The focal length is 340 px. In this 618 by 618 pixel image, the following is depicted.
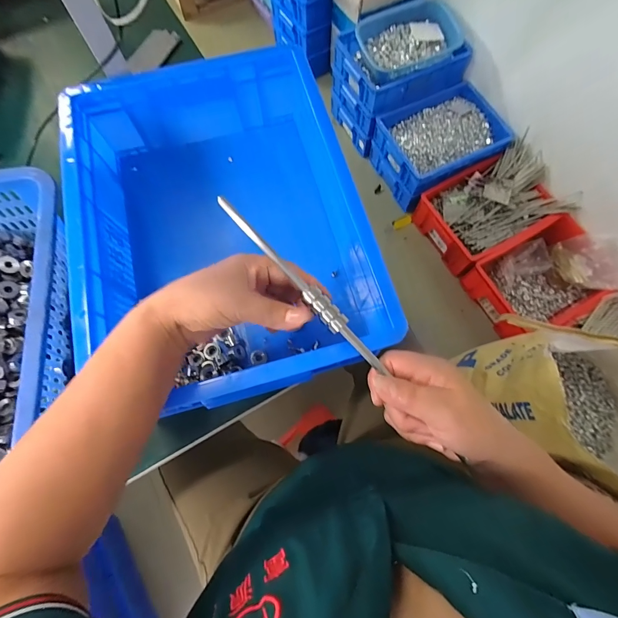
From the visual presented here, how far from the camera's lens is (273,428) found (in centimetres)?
95.4

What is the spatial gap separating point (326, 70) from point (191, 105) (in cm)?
136.7

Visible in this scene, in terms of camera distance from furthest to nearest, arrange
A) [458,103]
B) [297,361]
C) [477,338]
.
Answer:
1. [458,103]
2. [477,338]
3. [297,361]

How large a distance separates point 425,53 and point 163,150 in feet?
3.94

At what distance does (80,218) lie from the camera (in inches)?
14.03

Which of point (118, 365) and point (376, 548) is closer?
point (376, 548)

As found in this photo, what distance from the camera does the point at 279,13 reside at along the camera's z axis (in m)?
1.50

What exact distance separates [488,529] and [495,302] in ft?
3.50

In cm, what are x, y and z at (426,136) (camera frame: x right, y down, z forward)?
(44.2, -64.8, 127.3)

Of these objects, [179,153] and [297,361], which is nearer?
[297,361]

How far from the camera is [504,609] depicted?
0.16 meters

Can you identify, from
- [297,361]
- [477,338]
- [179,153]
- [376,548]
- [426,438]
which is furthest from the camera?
[477,338]

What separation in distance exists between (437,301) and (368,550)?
1195 mm

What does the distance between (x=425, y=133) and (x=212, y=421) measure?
1305 mm

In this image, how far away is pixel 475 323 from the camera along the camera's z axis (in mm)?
1239

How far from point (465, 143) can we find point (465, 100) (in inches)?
8.88

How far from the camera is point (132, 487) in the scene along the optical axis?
1048mm

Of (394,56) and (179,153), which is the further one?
(394,56)

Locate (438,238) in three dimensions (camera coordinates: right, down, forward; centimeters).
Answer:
(48.6, -26.7, 127.2)

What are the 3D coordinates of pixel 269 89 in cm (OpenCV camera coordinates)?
(-5.4, -30.3, 46.7)

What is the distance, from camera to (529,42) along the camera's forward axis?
1413 mm

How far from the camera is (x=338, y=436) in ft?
2.08

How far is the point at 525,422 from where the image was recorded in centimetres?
65.7
